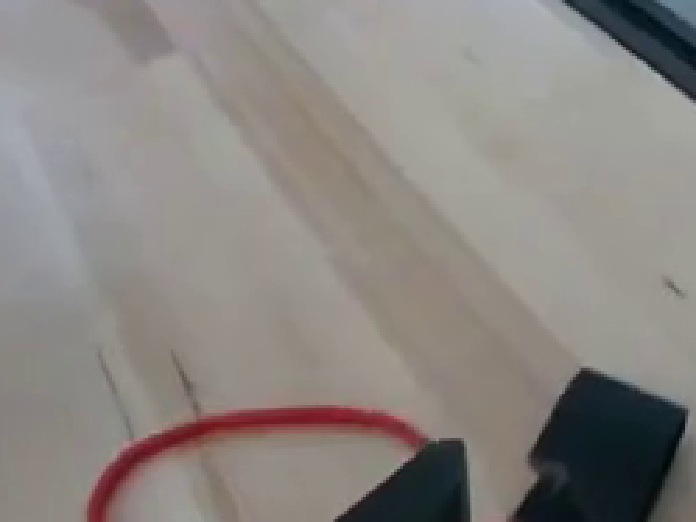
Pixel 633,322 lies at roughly seventeen centimetres from the camera.
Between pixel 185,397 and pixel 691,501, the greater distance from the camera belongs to pixel 185,397.
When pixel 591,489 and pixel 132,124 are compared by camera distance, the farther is pixel 132,124.
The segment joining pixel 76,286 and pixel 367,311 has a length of six centimetres.
